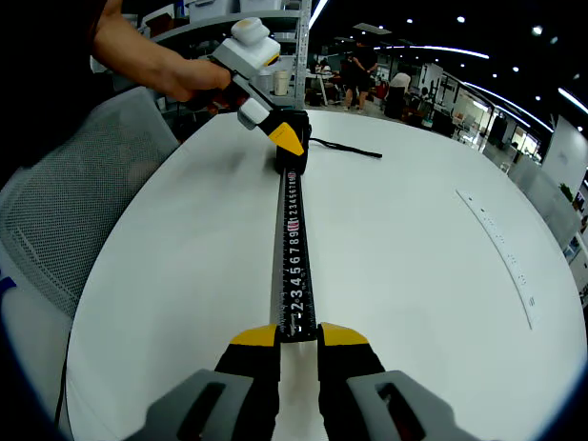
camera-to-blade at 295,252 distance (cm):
16.4
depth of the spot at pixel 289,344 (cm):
13.3
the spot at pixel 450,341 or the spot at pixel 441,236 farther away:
spot at pixel 441,236
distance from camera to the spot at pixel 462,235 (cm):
22.0
